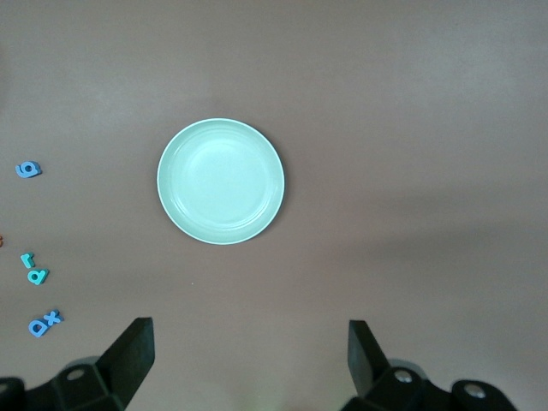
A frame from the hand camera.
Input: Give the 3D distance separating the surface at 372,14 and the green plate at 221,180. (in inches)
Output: 13.3 inches
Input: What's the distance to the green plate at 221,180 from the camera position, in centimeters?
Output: 53.5 centimeters
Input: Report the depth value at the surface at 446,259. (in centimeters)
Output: 56.2 centimeters
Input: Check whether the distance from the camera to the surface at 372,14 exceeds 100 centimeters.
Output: No
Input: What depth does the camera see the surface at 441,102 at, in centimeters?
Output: 50.9 centimeters
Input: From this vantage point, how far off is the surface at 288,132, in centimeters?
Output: 52.2 centimeters
